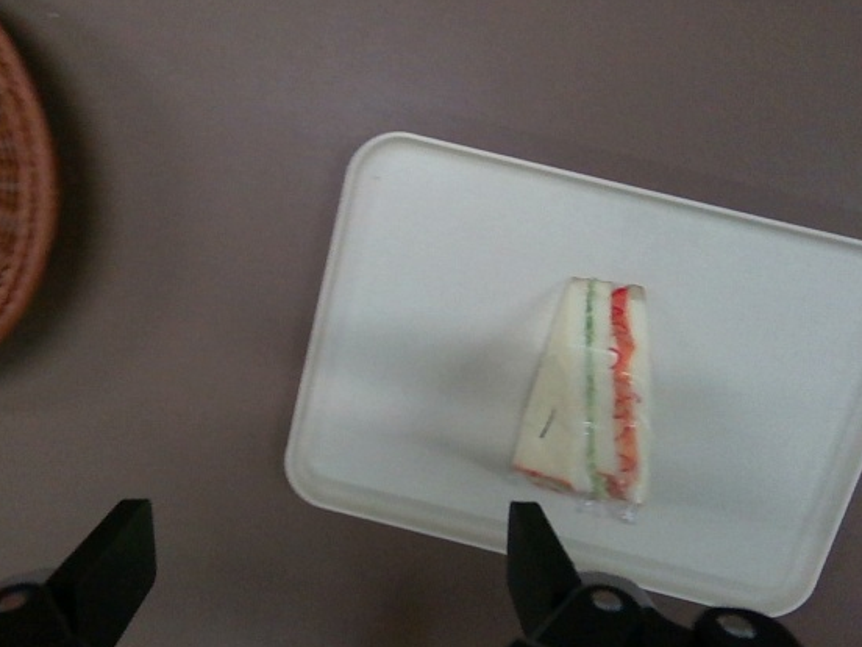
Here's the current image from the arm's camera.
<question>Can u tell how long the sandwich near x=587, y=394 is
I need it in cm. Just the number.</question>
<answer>13.7</answer>
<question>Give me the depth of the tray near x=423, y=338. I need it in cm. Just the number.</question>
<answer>41.6</answer>
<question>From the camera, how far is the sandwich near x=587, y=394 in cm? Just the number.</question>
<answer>36.7</answer>
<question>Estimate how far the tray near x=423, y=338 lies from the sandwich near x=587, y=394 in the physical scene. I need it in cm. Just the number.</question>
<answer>11.2</answer>
